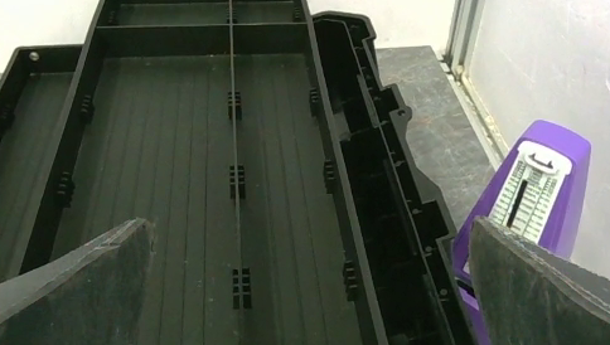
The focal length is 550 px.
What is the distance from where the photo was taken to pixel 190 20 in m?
0.433

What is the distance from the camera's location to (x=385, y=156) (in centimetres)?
37.3

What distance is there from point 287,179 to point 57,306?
21.8 centimetres

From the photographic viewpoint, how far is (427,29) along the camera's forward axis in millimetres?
770

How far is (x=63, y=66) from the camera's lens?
1.559ft

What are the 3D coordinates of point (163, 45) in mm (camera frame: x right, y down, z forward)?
(-102, -91, 391)

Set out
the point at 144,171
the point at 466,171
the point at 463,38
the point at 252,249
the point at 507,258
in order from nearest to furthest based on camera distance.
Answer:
the point at 507,258, the point at 252,249, the point at 144,171, the point at 466,171, the point at 463,38

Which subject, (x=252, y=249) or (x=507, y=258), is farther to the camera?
(x=252, y=249)

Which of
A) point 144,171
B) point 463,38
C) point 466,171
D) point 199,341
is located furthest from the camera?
point 463,38

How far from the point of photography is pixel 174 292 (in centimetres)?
25.5

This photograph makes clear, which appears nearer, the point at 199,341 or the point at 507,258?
the point at 507,258

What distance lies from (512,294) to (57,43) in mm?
740

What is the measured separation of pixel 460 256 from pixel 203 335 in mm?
232

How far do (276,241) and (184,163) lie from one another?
3.07 inches

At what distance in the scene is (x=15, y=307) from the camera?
3.42 inches

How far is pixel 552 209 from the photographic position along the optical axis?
1.119ft

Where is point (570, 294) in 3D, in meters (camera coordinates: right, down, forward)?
(0.045, 0.021, 0.091)

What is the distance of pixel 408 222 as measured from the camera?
0.325 metres

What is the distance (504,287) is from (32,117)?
0.413 meters

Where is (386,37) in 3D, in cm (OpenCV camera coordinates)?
(11.6, -19.3, 77.2)

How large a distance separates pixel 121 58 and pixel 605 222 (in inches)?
17.27

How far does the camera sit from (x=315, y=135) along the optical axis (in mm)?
340
